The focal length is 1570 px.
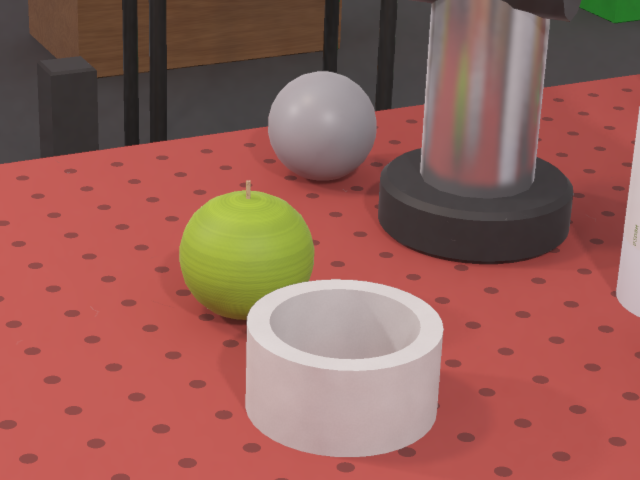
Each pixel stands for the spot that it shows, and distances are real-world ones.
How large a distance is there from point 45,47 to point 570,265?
2772 millimetres

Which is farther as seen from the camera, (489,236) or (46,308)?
(489,236)

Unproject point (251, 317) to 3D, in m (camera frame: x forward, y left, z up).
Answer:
(0.787, 0.034, -0.039)

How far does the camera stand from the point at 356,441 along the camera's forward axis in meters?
0.76

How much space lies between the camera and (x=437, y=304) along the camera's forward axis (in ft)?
3.00

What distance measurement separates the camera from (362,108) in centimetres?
104.9

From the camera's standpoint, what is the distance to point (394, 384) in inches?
29.58

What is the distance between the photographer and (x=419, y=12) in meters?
3.98

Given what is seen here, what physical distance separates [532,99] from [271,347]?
0.29 m

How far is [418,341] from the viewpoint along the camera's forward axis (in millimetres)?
771

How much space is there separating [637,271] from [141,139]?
2.27 meters

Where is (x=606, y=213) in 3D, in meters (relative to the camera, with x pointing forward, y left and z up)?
(1.048, -0.192, 0.018)

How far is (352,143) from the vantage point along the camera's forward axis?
104.4cm

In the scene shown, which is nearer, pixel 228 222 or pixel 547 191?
pixel 228 222

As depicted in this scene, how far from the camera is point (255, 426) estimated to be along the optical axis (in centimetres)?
78.4

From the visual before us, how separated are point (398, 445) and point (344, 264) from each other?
0.21 meters

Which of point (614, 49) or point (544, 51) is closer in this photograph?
point (544, 51)
